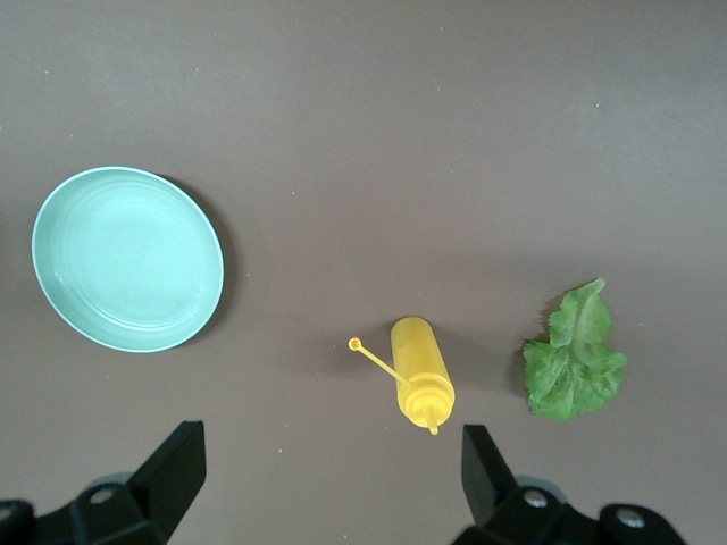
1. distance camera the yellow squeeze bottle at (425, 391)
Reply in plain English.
In this image, the depth of the yellow squeeze bottle at (425, 391) is roughly 35.2 cm.
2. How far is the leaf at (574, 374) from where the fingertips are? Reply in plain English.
Distance from the fingertips to the leaf at (574, 374): 42.1 cm.
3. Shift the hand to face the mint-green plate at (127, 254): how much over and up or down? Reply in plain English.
The horizontal and vertical correction to target the mint-green plate at (127, 254) is 24.5 cm to the left and 4.4 cm up.
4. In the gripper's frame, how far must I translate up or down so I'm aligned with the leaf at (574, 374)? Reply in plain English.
For the arm to point straight at the leaf at (574, 374), its up/down shift in the gripper frame is 9.3 cm down.
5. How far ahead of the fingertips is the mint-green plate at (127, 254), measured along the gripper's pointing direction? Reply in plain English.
Ignoring sideways offset, the mint-green plate at (127, 254) is ahead of the fingertips along the approach axis by 32.0 cm.
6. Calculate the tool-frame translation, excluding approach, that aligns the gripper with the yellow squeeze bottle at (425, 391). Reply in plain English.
In the gripper frame, pointing the fingers straight at the yellow squeeze bottle at (425, 391) calls for a shift of 6.0 cm to the right and 5.5 cm down.
